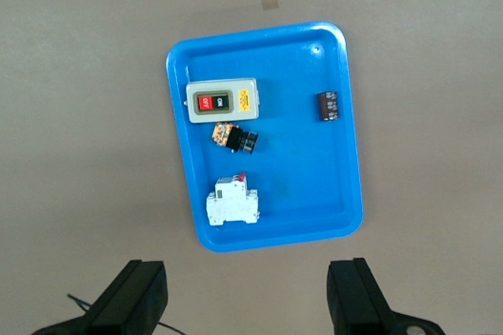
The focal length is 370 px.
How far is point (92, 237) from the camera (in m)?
0.615
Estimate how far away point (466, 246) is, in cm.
62.1
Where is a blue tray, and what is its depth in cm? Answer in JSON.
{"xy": [302, 167], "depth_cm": 59.4}
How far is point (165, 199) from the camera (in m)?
0.603
